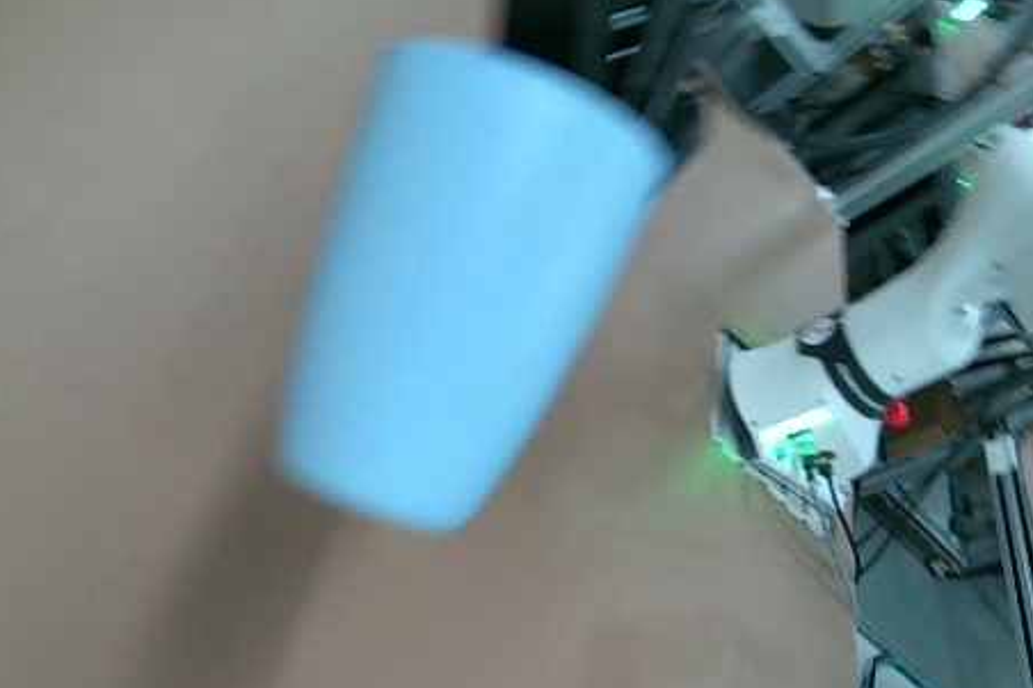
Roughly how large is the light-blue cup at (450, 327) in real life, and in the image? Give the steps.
Physical size ≈ 15.9 cm
Opposite edges: (382, 520), (545, 64)
Size in the image = sqrt((545 - 382)^2 + (520 - 64)^2) = 484 px
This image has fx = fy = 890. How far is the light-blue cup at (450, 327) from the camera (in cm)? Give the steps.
Depth = focal length * physical size / size in the image = 890 * 15.9 / 484 = 29.2 cm
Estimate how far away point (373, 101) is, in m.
0.304
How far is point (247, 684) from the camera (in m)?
0.514
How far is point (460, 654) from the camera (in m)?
0.620
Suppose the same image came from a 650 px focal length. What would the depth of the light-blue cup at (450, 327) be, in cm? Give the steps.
Depth = focal length * physical size / size in the image = 650 * 15.9 / 484 = 21.4 cm
